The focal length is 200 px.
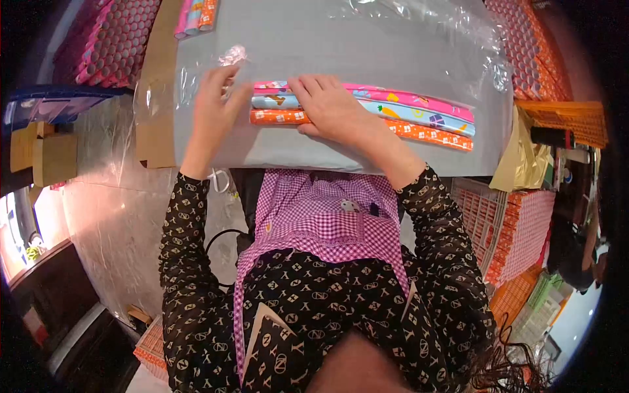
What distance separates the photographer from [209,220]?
89.9 centimetres

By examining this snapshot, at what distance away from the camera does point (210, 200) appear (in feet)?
2.88

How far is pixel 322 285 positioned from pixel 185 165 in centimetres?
24.6

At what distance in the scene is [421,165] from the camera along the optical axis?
0.27 meters

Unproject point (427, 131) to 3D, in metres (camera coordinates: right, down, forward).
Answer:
(0.231, -0.122, 0.321)

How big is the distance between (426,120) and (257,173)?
0.37 m

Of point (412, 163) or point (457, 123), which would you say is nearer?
point (412, 163)

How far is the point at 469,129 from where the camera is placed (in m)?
0.32

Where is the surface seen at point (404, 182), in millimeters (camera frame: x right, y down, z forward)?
(150, -19, 284)

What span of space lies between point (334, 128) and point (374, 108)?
0.10 metres

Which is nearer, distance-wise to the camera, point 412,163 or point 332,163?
point 412,163

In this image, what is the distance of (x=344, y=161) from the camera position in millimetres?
361

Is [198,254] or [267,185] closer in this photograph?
[198,254]

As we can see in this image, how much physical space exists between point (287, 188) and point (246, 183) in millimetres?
95

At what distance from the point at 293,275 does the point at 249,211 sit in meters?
0.26

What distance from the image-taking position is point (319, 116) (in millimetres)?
275

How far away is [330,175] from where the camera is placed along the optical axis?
1.755ft

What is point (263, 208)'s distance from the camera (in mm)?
434

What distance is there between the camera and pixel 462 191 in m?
0.80

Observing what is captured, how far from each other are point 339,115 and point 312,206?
0.20 meters

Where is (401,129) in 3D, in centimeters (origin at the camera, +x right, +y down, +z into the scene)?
(17.0, -11.6, 31.9)
